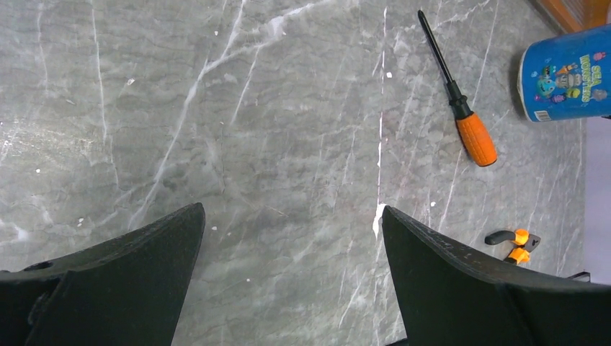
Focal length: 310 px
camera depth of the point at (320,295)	9.8 inches
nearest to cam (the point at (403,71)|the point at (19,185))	the point at (19,185)
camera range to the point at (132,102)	6.8 inches
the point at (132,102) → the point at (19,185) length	2.6 inches
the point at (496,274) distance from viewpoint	2.8 inches
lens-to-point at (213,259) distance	7.9 inches
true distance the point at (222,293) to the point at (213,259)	0.9 inches
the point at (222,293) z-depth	8.0 inches
